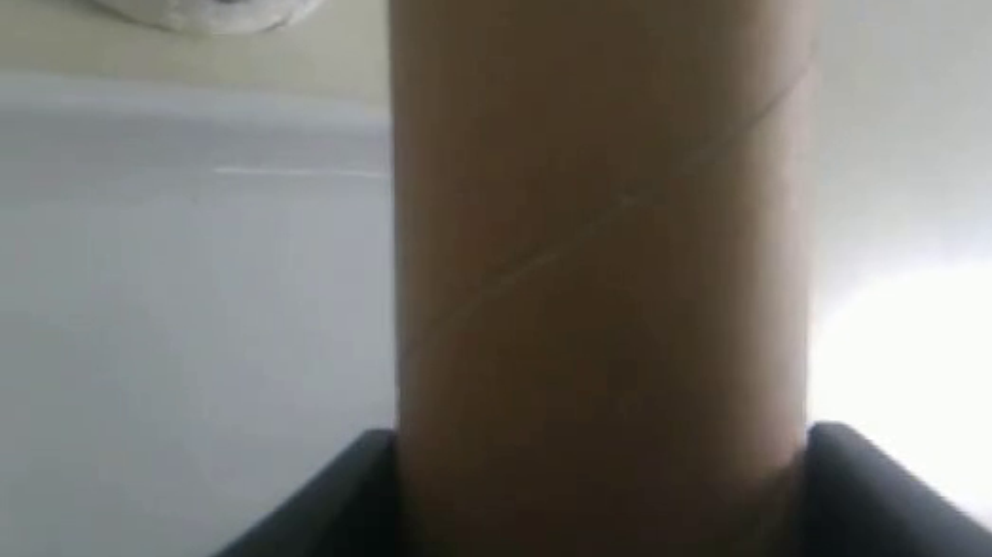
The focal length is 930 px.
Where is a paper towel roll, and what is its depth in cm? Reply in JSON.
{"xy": [604, 35], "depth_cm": 8.2}
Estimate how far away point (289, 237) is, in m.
0.18
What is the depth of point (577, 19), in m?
0.08
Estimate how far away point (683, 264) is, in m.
0.09
